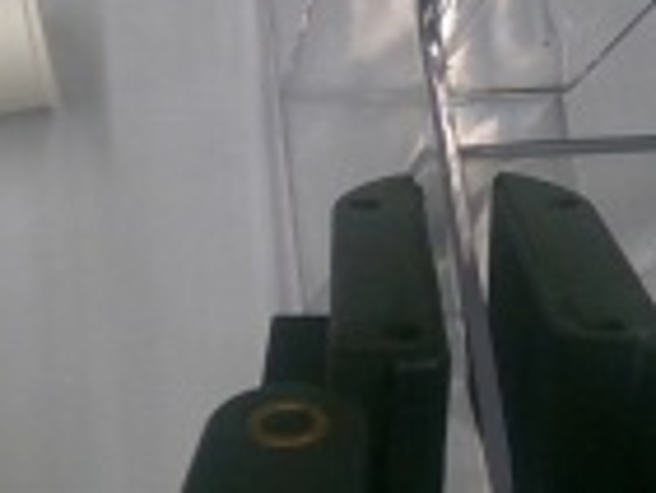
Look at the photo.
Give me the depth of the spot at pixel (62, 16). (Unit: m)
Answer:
I'd say 0.189 meters.
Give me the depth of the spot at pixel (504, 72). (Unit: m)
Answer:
I'd say 0.204 meters.
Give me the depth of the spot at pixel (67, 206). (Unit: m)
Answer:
I'd say 0.182 meters.
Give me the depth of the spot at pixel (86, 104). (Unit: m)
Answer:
I'd say 0.186 meters.
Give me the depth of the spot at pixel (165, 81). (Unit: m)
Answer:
I'd say 0.190 meters.
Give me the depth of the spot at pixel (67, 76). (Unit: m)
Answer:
I'd say 0.187 meters.
